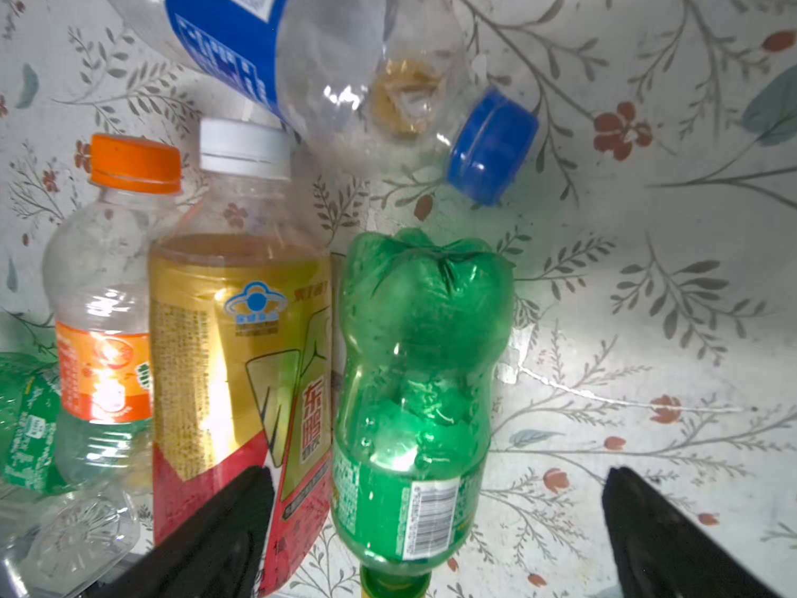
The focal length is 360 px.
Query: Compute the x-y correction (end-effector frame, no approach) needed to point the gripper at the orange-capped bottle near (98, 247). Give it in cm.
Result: Left by 14.3 centimeters, then up by 3.5 centimeters
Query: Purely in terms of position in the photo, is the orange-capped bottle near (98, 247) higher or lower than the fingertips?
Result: Higher
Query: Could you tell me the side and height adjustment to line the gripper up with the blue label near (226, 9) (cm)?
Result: Left by 6.1 centimeters, then up by 10.8 centimeters
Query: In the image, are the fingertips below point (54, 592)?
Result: No
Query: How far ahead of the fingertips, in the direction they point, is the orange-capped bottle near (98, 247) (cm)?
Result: About 7.5 centimeters
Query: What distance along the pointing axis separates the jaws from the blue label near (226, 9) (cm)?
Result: About 5.8 centimeters
